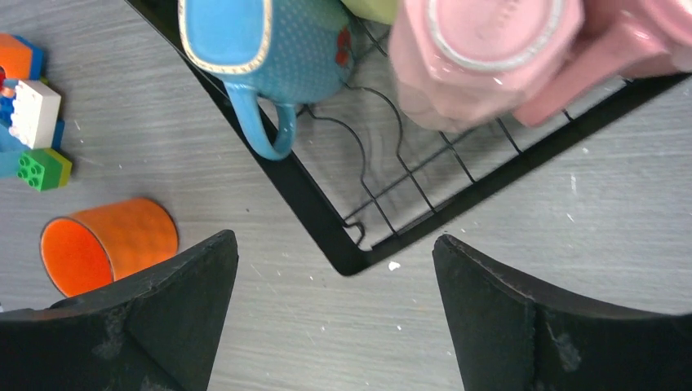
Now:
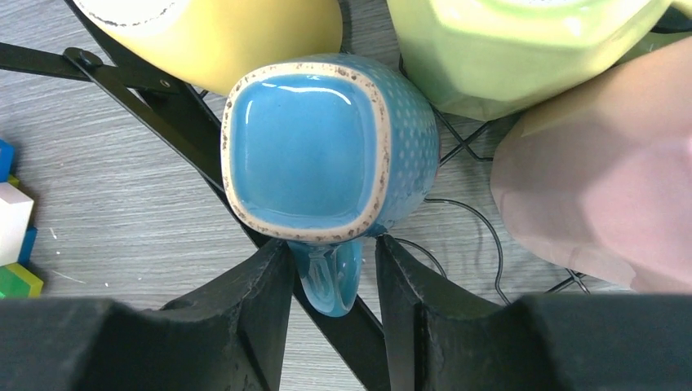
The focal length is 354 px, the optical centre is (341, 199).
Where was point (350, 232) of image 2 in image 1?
[251, 66]
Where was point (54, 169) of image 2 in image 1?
[75, 71]
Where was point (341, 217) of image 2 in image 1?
[246, 57]
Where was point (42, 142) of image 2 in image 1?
[64, 47]
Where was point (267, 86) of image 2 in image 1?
out of view
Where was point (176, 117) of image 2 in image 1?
[165, 16]
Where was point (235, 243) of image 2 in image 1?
[216, 131]
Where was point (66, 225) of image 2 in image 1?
[87, 118]
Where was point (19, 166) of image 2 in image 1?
[47, 68]
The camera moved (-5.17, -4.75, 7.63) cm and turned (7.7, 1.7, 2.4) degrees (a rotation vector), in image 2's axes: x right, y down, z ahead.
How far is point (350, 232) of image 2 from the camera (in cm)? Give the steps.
In image 1: (251, 66)
Lens distortion: small
With the camera's turn undone = (251, 66) rotated by (-7.7, -1.7, -2.4) degrees = (239, 121)
Shift in x = 239 - 350 = -111 px
Pixels from centre = 239 - 341 = -102 px
Depth = (focal length * move right - pixels from centre * move ahead) / shift = (354 * (-5.17) - (-102) * 7.63) / (-111) = (-1830.18 - (-778.26)) / (-111) = -1051.92 / (-111) = 9.5 cm
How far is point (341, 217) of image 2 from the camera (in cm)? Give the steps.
In image 1: (246, 57)
Lens distortion: small
With the camera's turn undone = (246, 57) rotated by (-7.7, -1.7, -2.4) degrees = (234, 113)
Shift in x = 234 - 341 = -107 px
Pixels from centre = 234 - 341 = -107 px
Depth = (focal length * move right - pixels from centre * move ahead) / shift = (354 * (-5.17) - (-107) * 7.63) / (-107) = (-1830.18 - (-816.41)) / (-107) = -1013.77 / (-107) = 9.5 cm
